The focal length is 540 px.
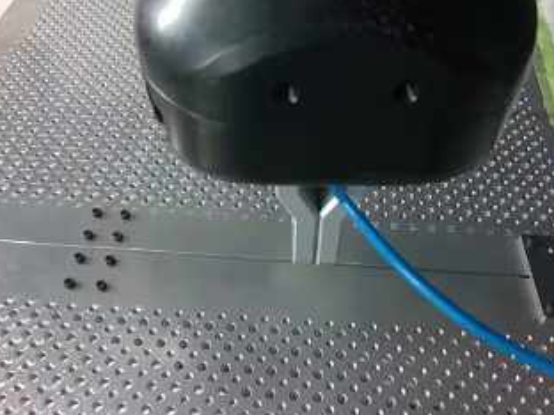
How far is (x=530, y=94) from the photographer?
73.2 centimetres

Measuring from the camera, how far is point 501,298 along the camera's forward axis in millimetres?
515

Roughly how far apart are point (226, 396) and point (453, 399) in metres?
0.189

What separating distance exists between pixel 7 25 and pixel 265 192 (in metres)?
0.514

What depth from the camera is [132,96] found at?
2.337 ft

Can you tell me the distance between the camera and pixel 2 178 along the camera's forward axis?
1.992 feet

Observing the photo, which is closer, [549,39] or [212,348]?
[212,348]

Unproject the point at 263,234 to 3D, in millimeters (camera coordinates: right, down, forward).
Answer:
(-14, 29, 562)

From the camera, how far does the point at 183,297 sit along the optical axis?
0.508m

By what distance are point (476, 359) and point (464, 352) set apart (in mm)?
12

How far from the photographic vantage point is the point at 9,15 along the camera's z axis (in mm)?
841

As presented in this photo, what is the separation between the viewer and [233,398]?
17.46 inches

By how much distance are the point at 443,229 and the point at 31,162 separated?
18.45 inches

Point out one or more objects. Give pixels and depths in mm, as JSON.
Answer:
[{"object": "perforated worktop", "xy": [116, 348], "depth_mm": 471}]

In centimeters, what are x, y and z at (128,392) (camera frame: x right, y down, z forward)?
(-12.3, 15.4, 44.4)

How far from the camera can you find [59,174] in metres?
0.614

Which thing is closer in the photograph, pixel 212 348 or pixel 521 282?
pixel 212 348

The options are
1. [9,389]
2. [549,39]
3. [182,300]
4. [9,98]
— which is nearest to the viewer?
[9,389]
